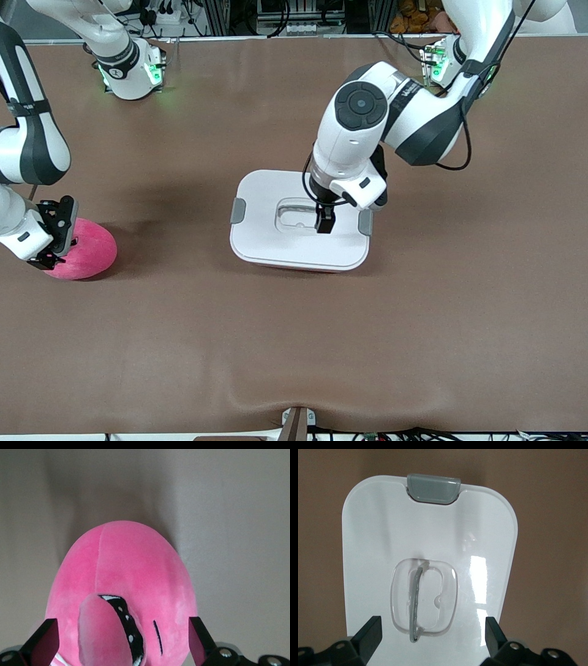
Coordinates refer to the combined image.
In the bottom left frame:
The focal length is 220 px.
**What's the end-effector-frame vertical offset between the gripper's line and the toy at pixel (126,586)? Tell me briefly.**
Moving 2.4 cm up aligns it.

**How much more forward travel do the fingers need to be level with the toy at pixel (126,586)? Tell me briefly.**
1.1 cm or so.

